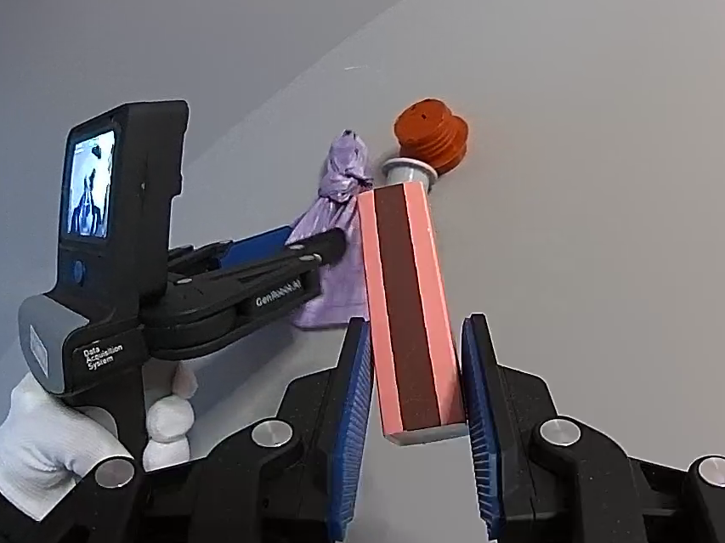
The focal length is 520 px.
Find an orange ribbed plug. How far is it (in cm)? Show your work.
Location: (428, 133)
Edges: (403, 112), (461, 160)
Apparent size = sqrt((461 - 403)**2 + (160 - 112)**2) = 75 px
Real size ~ 4.6 cm
Depth = focal length * real size / apparent size = 520 * 4.6 / 75 = 31.9 cm
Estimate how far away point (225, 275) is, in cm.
21.2
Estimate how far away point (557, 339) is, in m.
0.22
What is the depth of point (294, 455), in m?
0.07
